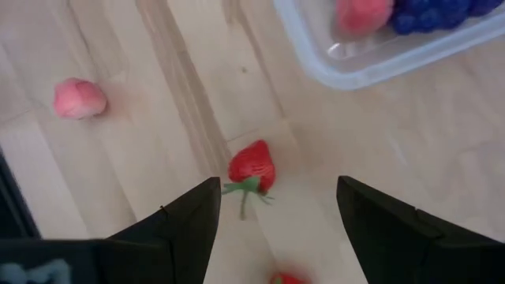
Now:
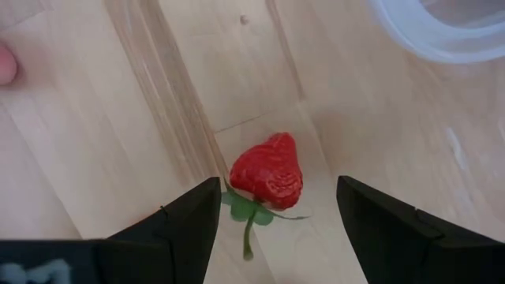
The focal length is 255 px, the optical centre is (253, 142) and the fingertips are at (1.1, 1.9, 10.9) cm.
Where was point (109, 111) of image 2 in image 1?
[159, 131]
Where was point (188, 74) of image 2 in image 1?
[209, 104]
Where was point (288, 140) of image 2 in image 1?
[261, 144]
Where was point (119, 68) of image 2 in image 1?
[167, 102]
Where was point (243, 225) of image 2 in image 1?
[239, 197]
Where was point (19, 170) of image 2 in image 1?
[99, 172]
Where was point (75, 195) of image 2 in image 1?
[133, 187]
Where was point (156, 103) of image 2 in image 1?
[189, 124]
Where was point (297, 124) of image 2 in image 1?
[281, 134]
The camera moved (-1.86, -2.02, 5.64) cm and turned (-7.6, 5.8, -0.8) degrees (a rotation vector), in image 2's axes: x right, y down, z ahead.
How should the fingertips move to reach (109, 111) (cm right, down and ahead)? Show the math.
Match in image 1: (159, 131)
Lens distortion: small
Without the rotation = (159, 131) rotated by (7.6, -5.8, 0.8) degrees = (127, 94)
Disparity in x = 127 - 109 = 18 px
Pixels from centre = 127 - 253 = -126 px
Depth = (focal length · move right - pixels from centre · move ahead) / disparity = (255 · (-1.86) - (-126) · 5.64) / 18 = (-474.3 - (-710.64)) / 18 = 236.34 / 18 = 13.1 cm
Right of the camera = (x - centre x) · depth / focal length = (109 - 253) · 13.1 / 255 = -7.4 cm
Down from the camera = (y - centre y) · depth / focal length = (111 - 142) · 13.1 / 255 = -1.6 cm
From the fingertips = (right, down, depth) - fingertips = (-7.4, -1.6, 13.1) - (1.1, 1.9, 10.9) = (-8.5, -3.5, 2.2) cm
Would the fingertips close on that exact spot? no
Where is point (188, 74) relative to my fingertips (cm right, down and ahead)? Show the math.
Match in image 1: (209, 104)
Lens distortion: small
Without the rotation = (209, 104) rotated by (7.6, -5.8, 0.8) degrees = (181, 66)
Disparity in y = 66 - 74 = -8 px, too small to triangulate
Estimated depth ≈ 11.8 cm
Right of the camera = (x - centre x) · depth / focal length = (188 - 253) · 11.8 / 255 = -3.0 cm
Down from the camera = (y - centre y) · depth / focal length = (74 - 142) · 11.8 / 255 = -3.1 cm
From the fingertips = (right, down, depth) - fingertips = (-3.0, -3.1, 11.8) - (1.1, 1.9, 10.9) = (-4.1, -5.0, 0.9) cm
Would the fingertips close on that exact spot? no
